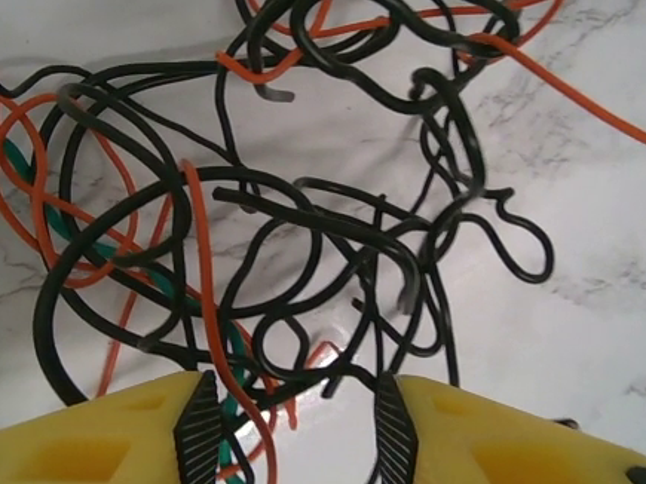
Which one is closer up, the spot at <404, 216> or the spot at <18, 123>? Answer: the spot at <18, 123>
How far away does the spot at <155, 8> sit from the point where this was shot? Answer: 14.1 cm
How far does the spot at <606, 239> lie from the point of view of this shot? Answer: 23.0 cm
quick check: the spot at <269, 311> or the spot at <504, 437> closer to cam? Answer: the spot at <504, 437>
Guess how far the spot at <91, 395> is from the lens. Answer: 13.8 cm
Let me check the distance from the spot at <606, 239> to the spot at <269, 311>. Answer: 14.6 cm
